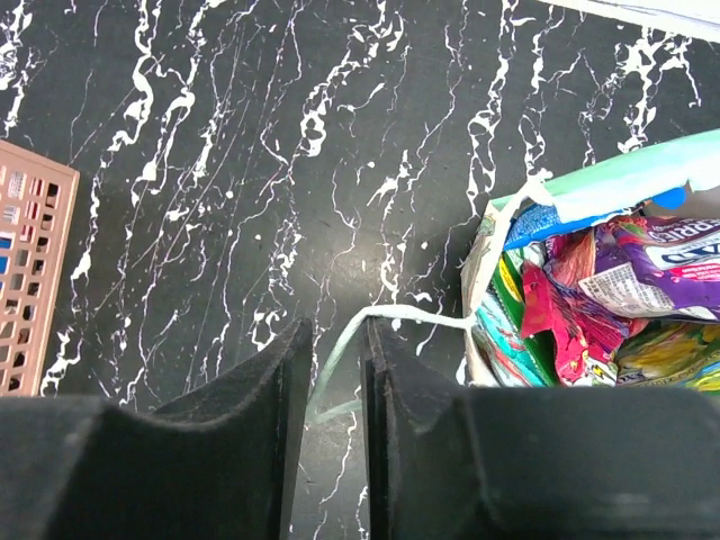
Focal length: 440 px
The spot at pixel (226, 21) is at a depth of 42.2 centimeters.
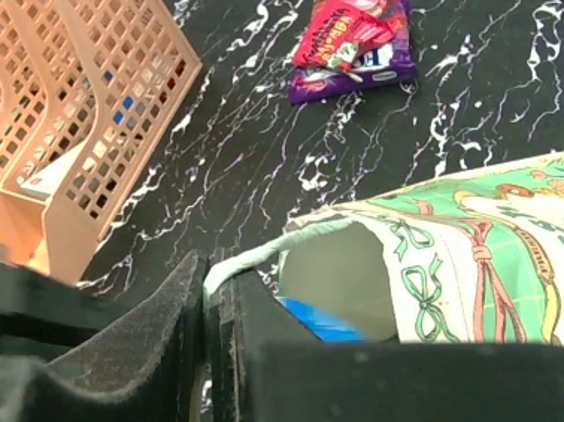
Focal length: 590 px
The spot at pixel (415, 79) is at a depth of 59.6 centimeters.
